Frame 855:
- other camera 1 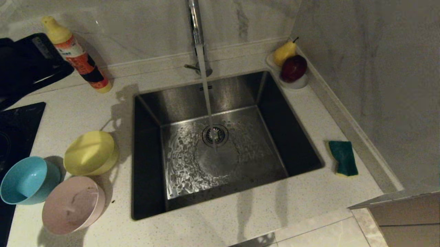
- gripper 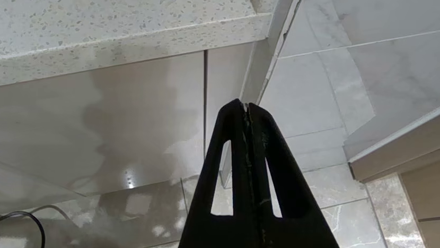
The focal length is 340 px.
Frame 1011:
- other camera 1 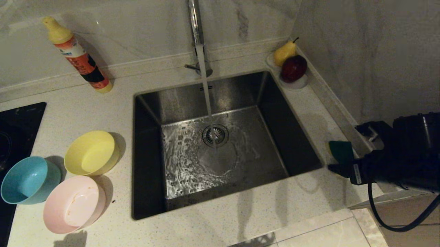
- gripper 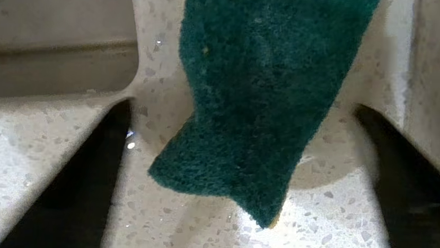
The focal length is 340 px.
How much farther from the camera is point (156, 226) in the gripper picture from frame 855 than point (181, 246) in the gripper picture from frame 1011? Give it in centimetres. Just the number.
83.5

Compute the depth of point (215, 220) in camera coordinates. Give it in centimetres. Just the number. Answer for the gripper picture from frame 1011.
14.1

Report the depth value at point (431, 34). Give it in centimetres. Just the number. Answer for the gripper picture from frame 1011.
11.4

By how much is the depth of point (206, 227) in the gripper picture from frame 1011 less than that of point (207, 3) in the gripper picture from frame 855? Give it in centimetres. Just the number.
13.7

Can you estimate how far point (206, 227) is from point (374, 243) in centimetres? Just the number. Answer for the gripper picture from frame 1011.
7.2

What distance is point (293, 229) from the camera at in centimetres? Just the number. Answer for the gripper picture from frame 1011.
14.3

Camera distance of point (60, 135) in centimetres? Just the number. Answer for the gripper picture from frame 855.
47.8

